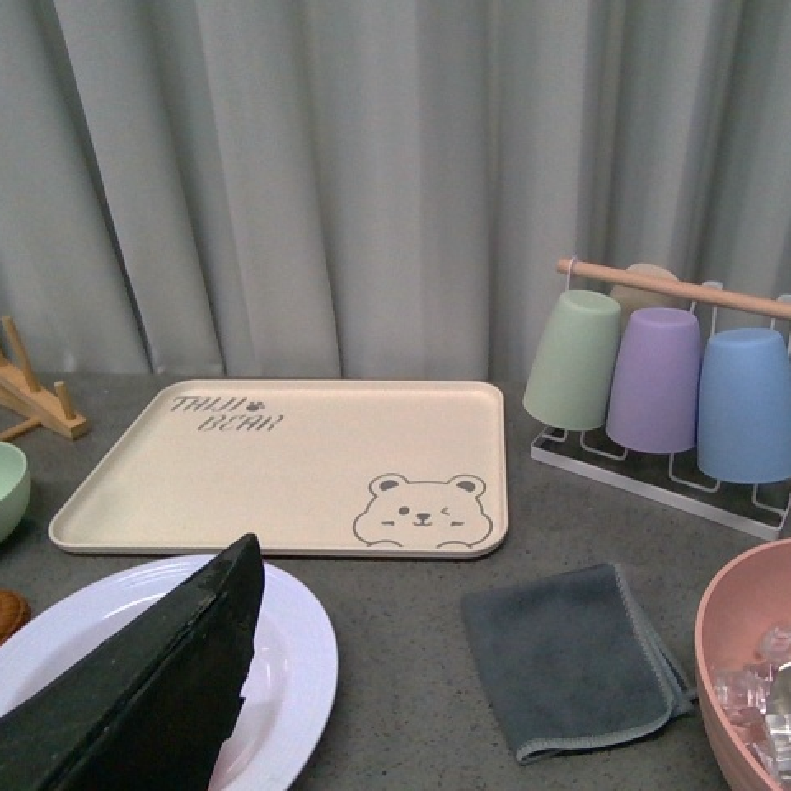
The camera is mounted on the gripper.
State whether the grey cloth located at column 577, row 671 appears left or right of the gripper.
right
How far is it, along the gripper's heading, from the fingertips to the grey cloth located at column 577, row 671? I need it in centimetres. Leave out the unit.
20.1
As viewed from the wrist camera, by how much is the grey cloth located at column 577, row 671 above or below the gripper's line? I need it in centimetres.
down 28.9
